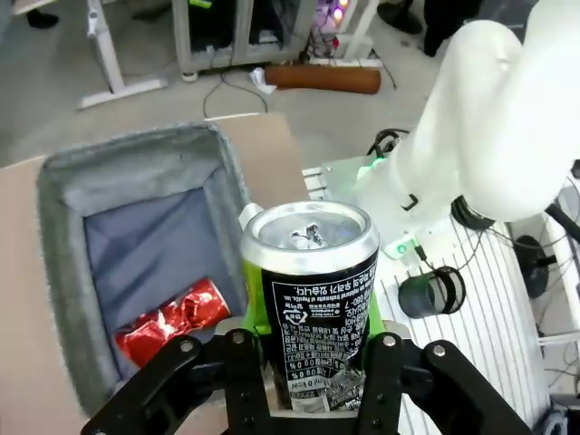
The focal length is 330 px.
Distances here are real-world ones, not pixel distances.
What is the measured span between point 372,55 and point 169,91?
1.225m

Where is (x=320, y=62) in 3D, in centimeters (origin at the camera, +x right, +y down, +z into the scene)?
(16.4, -85.6, 162.1)

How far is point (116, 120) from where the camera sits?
133.6 centimetres

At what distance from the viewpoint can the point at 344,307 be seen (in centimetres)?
10.4

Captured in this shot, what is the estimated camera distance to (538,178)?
0.246 metres

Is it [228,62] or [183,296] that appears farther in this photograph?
[228,62]

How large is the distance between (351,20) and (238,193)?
1.656 metres

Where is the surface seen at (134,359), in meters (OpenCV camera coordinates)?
(-0.161, 0.142, 0.295)

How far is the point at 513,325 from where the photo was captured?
23.51 inches

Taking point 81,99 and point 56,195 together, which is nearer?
point 56,195

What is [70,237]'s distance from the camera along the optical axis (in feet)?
1.096

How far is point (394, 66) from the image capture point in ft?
5.976

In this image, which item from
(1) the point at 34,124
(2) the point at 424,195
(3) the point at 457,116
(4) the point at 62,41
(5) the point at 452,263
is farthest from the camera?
(4) the point at 62,41

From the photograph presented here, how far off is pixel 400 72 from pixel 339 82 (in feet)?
1.639

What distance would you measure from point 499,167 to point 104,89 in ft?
5.586

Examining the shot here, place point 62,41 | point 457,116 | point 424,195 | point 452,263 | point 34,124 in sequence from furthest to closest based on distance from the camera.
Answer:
point 62,41 → point 34,124 → point 452,263 → point 424,195 → point 457,116

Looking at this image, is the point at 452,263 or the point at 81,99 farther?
the point at 81,99

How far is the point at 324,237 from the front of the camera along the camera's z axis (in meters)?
0.116

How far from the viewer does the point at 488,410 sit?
7.1 cm

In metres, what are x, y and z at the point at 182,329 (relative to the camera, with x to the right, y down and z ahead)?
(-0.110, 0.110, 0.314)

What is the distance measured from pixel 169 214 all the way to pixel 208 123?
126 mm

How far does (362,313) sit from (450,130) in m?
0.281

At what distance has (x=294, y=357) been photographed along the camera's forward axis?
112 mm
